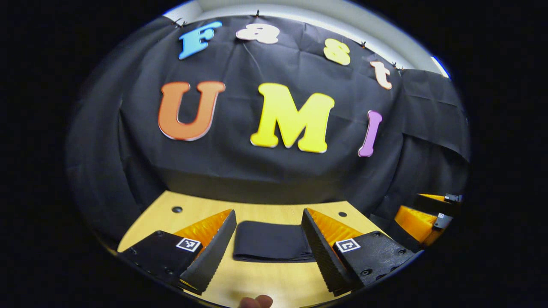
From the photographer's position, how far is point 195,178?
1.694ft

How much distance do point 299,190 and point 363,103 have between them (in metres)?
0.609

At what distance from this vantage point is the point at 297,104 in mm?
515

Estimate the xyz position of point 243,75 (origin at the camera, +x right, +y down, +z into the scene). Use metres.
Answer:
(-0.123, -0.378, 0.464)

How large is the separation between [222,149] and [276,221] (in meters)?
0.427

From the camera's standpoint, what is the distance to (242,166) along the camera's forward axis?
0.544m

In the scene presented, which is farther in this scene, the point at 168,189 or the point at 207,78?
the point at 168,189

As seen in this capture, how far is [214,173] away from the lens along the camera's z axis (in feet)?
1.727

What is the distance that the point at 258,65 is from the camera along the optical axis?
1.504 feet

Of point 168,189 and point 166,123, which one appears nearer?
point 166,123

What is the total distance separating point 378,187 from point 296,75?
0.961 meters

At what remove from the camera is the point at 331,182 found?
2.162 ft

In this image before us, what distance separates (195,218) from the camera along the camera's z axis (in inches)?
17.66

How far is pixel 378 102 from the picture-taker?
0.555 metres

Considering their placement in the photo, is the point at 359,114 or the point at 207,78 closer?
the point at 207,78

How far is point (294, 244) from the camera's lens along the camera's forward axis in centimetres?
39.8

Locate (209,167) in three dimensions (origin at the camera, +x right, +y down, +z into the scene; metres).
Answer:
(-0.259, 0.052, 0.518)

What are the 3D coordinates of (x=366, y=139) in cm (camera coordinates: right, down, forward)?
(49.6, -10.3, 60.2)

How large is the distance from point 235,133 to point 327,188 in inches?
21.73

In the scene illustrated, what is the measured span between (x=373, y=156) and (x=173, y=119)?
105.2cm

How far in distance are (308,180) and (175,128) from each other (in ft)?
2.130
